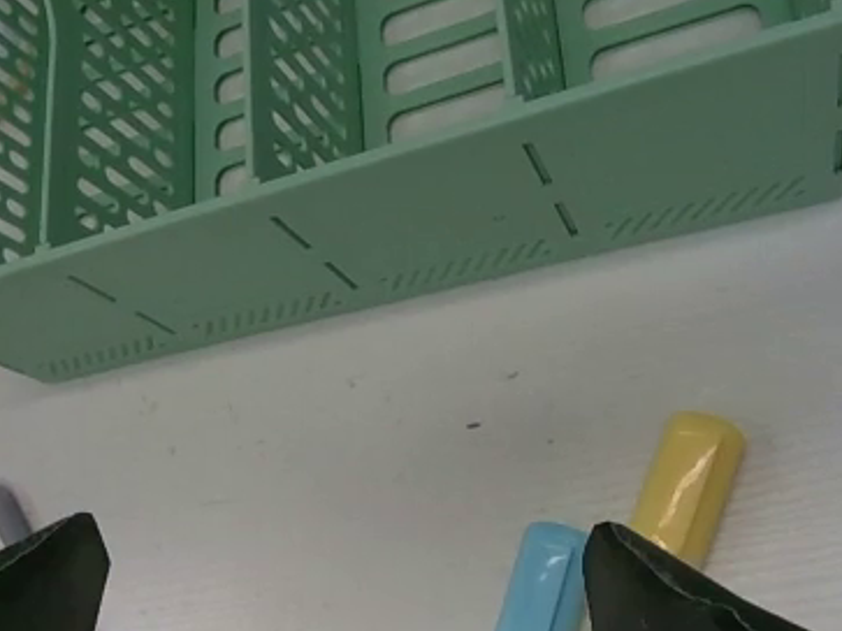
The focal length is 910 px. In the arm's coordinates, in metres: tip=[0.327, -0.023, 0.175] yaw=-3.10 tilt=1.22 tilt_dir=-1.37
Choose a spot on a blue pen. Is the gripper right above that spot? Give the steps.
Blue pen: at (536, 627)
Spot straight below the gripper: (560, 626)
Error right in the picture ≈ -0.008 m
Error up in the picture ≈ 0.000 m
Picture right, in the arm's axes = (cos(yaw), sin(yaw)) = (cos(-3.10), sin(-3.10)) = (-0.999, -0.042)
Picture up, in the arm's axes = (-sin(yaw), cos(yaw)) = (0.042, -0.999)
Move = error right * picture right + error up * picture up = -0.008 * (-0.999, -0.042) + 0.000 * (0.042, -0.999) = (0.008, 0.000) m
New position = tip + move = (0.327, -0.023) + (0.008, 0.000) = (0.335, -0.023) m
Length of the move = sqrt(0.008^2 + 0.000^2) = 0.008 m
Lined up (within 0.02 m)? 0.008 < 0.02, so yes
